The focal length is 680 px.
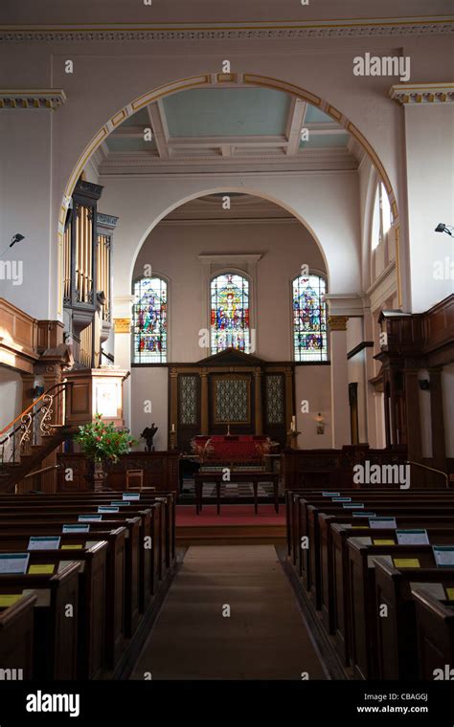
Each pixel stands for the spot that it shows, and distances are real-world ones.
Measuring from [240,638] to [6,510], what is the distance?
226 centimetres

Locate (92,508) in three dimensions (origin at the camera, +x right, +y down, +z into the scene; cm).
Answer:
(-114, 123, 571)

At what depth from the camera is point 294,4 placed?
1224 cm

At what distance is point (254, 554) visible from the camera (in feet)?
27.7

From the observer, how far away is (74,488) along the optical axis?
10930 mm

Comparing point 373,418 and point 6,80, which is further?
point 373,418

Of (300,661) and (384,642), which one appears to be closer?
(384,642)

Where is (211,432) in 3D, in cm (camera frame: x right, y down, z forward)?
(-50, 222, 2159)

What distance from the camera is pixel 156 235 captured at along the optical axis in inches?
897

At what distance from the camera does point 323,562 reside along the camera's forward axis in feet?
16.1

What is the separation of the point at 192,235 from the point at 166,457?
42.7 feet

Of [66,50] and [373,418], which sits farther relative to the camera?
[373,418]

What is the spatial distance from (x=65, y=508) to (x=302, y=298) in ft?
58.6

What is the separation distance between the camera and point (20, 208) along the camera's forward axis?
12250 mm

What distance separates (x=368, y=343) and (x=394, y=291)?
2.58 metres

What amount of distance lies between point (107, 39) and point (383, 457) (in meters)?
9.08

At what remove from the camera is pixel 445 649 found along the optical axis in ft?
7.20

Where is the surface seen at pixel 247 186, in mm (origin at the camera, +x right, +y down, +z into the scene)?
(524, -4518, 17188)

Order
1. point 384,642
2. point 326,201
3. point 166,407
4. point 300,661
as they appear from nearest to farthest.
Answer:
point 384,642 → point 300,661 → point 326,201 → point 166,407

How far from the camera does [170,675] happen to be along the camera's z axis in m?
3.90

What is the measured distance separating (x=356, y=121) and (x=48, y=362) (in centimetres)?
720

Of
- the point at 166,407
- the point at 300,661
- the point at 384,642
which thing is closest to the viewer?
the point at 384,642

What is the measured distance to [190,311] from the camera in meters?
22.8
